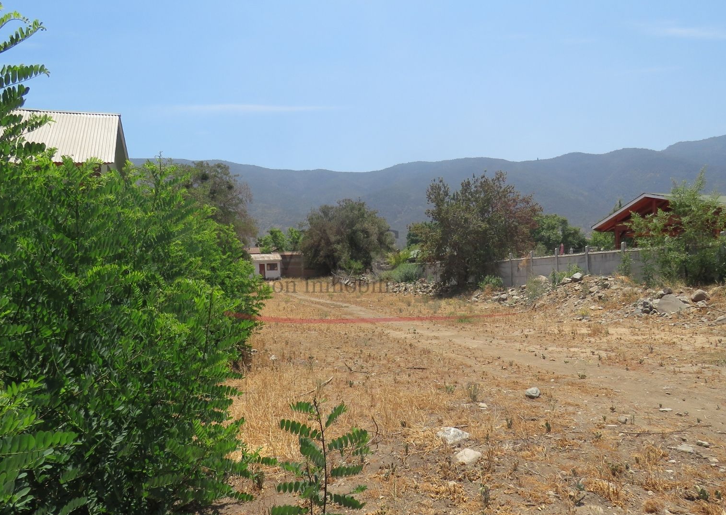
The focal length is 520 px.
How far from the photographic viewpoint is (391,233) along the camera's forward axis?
4798cm

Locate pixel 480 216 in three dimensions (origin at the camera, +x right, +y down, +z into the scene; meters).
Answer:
(6.15, -2.11, 27.40)

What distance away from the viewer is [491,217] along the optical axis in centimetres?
2733

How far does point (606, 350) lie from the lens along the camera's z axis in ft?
36.6

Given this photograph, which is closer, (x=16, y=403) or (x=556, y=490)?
(x=16, y=403)

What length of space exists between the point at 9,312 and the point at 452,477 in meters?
3.87

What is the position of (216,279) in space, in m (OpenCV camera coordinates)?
(-2.29, 0.34, 8.16)

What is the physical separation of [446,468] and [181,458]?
3088 millimetres

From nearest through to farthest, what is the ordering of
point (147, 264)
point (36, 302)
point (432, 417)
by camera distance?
point (36, 302), point (147, 264), point (432, 417)

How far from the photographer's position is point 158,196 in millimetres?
4903

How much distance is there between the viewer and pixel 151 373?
2555 millimetres

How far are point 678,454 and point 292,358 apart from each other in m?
7.16

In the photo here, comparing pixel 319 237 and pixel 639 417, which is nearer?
pixel 639 417

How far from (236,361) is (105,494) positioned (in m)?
7.82

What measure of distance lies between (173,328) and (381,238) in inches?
1739

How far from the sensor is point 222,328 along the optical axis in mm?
3020

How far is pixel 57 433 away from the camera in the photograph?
64.0 inches

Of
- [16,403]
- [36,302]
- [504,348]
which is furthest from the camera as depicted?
[504,348]

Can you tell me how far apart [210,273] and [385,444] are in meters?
2.95

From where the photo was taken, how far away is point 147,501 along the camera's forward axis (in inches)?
107

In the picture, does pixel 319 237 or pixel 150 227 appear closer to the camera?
pixel 150 227

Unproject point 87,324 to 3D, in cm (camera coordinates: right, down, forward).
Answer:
(-129, 31, 245)

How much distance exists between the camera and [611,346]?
38.1 feet
